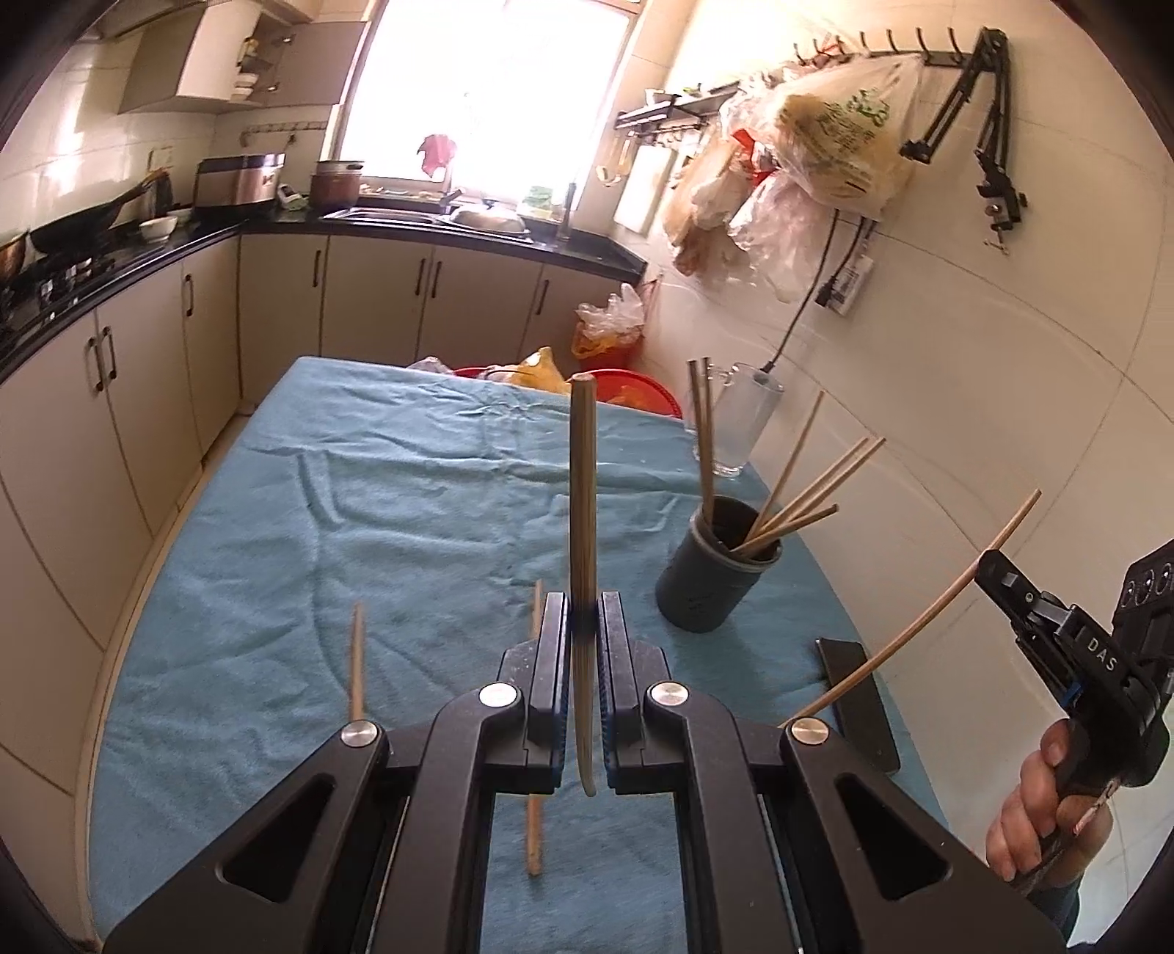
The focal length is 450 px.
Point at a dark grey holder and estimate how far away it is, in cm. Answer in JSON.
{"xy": [703, 581], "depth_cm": 35.6}
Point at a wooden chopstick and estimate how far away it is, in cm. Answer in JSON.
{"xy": [764, 514], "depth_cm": 36.7}
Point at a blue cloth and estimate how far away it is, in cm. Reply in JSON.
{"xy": [413, 494], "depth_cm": 41.2}
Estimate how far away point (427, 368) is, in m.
0.93
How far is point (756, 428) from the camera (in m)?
0.61
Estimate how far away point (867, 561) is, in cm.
57.2
